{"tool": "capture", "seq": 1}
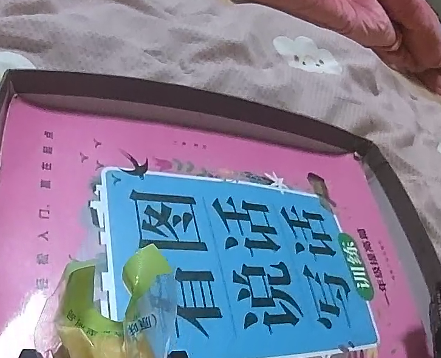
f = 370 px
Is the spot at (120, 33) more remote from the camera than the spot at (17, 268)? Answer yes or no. Yes.
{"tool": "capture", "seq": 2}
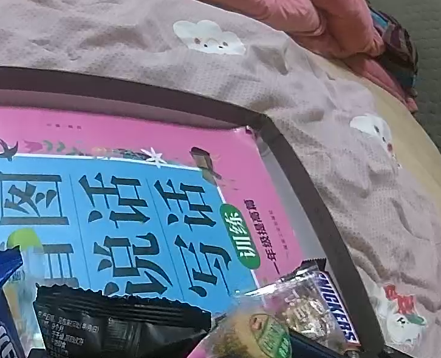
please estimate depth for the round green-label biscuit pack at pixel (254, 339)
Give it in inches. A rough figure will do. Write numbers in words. Six inches.
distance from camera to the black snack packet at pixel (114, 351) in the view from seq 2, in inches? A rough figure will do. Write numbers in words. Four inches.
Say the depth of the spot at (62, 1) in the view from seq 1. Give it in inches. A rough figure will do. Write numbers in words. Twelve inches.
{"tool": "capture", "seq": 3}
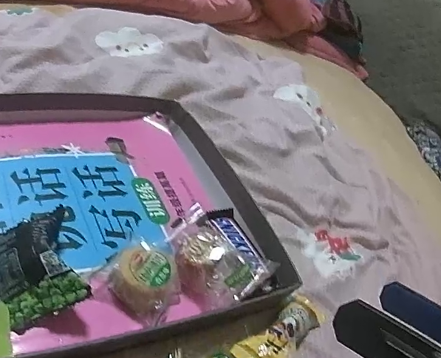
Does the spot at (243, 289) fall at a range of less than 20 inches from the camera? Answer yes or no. Yes.
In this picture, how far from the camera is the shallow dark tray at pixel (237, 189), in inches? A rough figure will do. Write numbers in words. Thirteen inches.
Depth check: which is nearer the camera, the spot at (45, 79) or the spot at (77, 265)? The spot at (77, 265).
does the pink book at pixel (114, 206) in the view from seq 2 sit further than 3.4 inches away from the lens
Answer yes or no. Yes.
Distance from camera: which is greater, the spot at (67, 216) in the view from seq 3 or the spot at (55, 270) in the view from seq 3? The spot at (67, 216) in the view from seq 3.
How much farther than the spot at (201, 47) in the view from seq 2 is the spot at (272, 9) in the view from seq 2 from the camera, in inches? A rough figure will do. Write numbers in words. Thirteen inches.
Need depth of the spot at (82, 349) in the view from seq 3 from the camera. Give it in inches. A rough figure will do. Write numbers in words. Six inches.
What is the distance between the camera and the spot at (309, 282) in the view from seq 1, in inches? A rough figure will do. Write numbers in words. Eight inches.
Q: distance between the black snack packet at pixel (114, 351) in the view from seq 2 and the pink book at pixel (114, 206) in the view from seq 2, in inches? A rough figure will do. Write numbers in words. Five inches.
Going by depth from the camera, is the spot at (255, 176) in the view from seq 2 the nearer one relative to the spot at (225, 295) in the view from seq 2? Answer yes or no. No.
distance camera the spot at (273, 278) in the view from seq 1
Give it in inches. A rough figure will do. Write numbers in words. Eight inches.
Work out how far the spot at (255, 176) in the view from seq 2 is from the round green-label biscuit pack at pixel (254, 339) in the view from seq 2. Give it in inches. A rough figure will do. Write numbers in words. Seven inches.
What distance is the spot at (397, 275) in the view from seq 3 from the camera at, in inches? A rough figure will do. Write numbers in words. Sixteen inches.
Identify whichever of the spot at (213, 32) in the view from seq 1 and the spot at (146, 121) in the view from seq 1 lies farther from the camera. The spot at (213, 32) in the view from seq 1.
